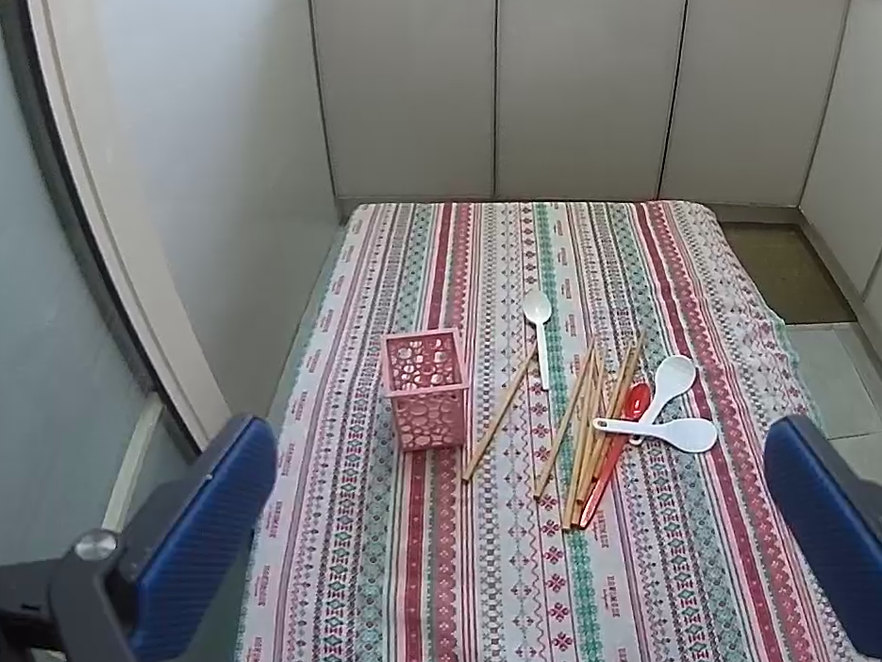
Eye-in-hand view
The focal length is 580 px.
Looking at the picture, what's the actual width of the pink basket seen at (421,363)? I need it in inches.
Approximately 2.6 inches.

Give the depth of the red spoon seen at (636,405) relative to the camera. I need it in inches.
That's 22.6 inches.

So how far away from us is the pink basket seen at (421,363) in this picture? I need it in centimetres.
Around 53.2 centimetres.

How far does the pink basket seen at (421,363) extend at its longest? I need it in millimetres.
It's 109 millimetres long.

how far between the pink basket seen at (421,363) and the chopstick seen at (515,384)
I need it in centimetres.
11.8 centimetres

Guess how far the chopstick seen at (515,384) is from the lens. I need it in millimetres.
Its depth is about 603 millimetres.

